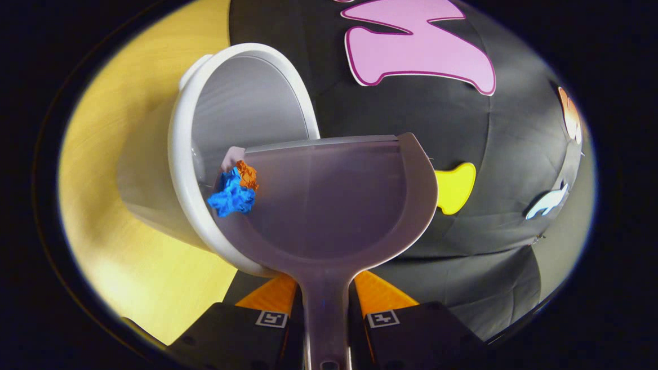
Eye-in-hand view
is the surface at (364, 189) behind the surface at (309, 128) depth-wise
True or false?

false

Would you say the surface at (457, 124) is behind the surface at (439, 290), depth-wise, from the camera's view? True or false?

false

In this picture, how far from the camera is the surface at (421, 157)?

14.9 cm

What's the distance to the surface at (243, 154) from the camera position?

19.0 cm

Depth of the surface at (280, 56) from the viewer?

13.2 cm

